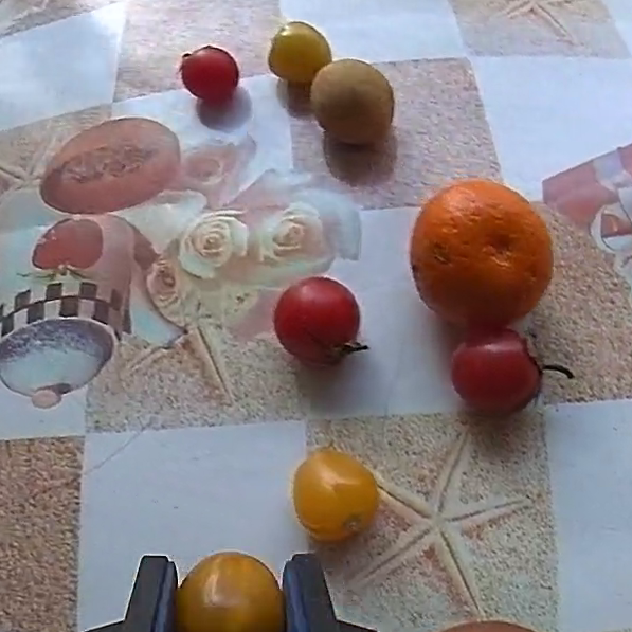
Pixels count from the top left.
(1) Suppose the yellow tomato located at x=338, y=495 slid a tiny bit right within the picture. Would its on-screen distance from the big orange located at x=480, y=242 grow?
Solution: No.
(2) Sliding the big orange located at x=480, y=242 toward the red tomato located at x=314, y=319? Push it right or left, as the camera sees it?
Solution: Left.
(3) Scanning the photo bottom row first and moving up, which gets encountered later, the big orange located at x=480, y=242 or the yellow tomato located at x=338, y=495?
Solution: The big orange.
